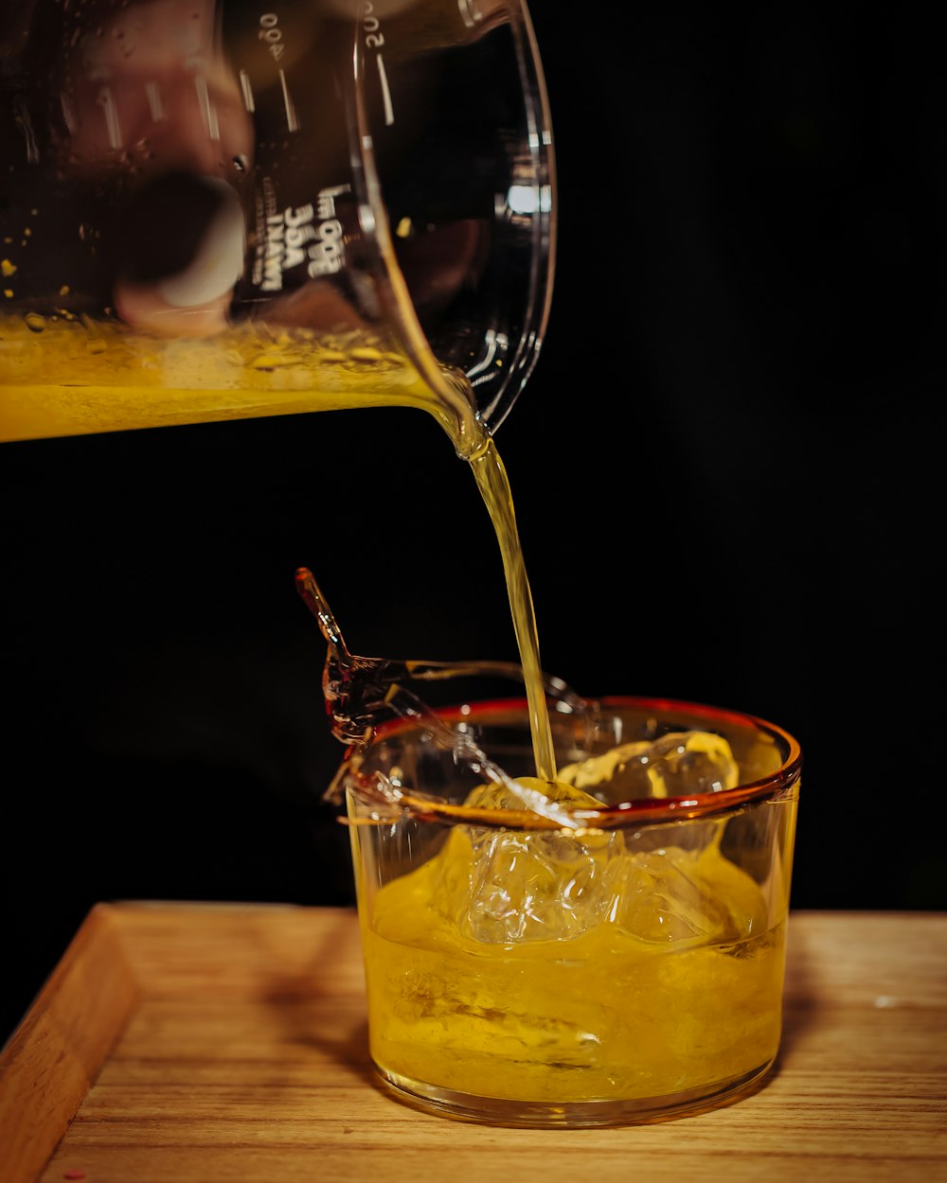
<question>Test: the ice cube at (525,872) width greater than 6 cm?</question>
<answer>no</answer>
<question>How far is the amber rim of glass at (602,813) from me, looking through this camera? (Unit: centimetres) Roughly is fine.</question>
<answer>approximately 41 cm</answer>
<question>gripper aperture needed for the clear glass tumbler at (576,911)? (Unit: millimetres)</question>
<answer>approximately 86 mm</answer>
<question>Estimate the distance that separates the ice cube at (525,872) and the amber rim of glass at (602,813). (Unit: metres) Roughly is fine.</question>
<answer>approximately 0.03 m</answer>
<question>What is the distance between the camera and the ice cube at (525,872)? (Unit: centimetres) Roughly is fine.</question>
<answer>approximately 44 cm</answer>
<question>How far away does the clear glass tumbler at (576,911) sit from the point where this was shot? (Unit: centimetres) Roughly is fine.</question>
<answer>approximately 43 cm</answer>
